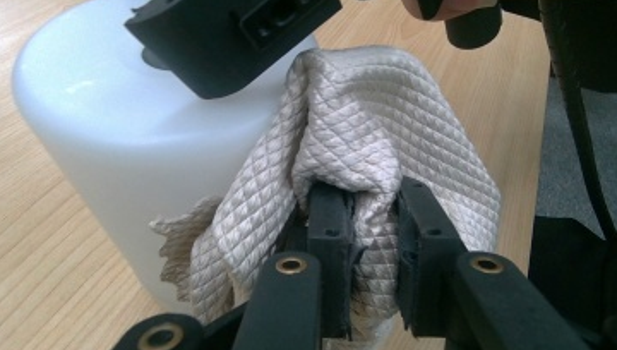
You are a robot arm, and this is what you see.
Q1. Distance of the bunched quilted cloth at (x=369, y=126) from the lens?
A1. About 9.0 centimeters.

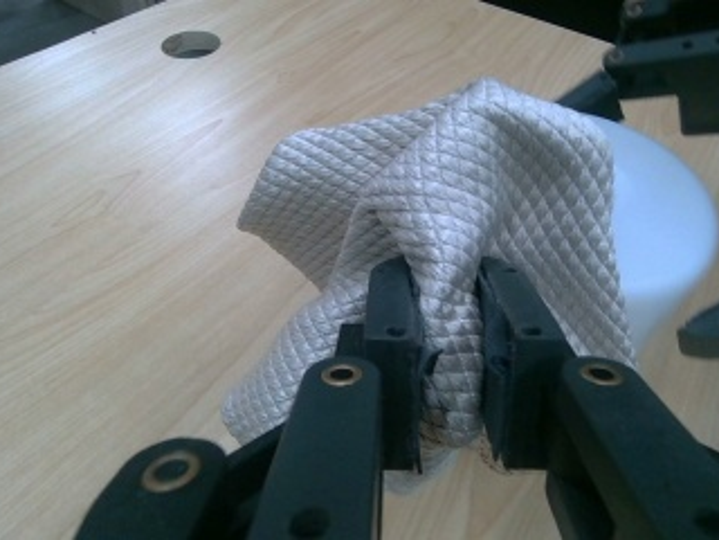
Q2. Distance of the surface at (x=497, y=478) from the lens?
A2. About 20.6 centimeters.

